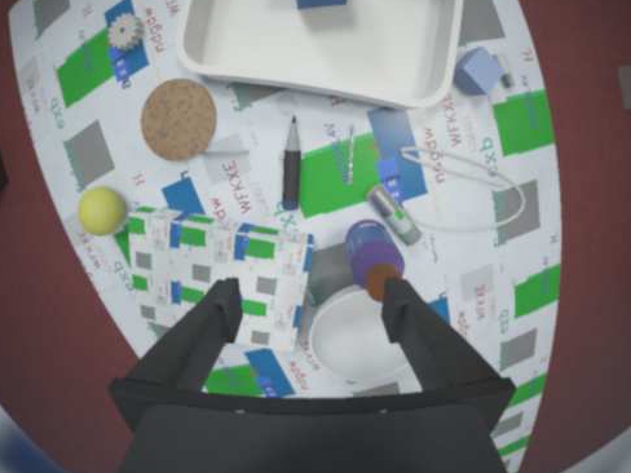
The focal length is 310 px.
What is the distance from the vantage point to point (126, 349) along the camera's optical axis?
4.738 feet

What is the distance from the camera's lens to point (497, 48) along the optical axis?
0.842 feet

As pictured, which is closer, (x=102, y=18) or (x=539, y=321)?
(x=102, y=18)

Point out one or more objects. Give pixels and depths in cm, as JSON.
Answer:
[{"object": "marker", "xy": [291, 169], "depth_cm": 29.2}, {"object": "bowl", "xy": [353, 337], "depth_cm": 37.2}, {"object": "battery", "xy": [393, 215], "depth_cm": 30.2}, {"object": "coin", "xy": [286, 104], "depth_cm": 28.4}, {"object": "book", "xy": [210, 253], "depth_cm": 30.3}, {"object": "bottle", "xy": [373, 256], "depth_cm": 25.3}]

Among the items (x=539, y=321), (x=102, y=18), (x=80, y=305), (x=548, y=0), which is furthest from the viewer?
(x=80, y=305)

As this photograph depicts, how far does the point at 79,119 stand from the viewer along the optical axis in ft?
0.93

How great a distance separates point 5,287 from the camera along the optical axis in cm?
134.8

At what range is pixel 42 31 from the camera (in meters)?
0.23

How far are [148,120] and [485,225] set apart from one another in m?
0.39

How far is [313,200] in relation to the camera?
320 mm

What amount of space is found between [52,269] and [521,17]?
201.5cm

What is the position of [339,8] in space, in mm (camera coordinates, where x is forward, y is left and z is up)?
(248, -24, 221)

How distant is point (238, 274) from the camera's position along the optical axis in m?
0.31

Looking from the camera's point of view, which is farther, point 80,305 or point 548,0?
point 80,305

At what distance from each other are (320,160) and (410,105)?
105 millimetres

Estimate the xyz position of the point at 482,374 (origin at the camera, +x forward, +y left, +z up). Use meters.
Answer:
(0.073, -0.047, -0.039)

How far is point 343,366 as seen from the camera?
1.146ft

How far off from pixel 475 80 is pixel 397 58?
78 millimetres
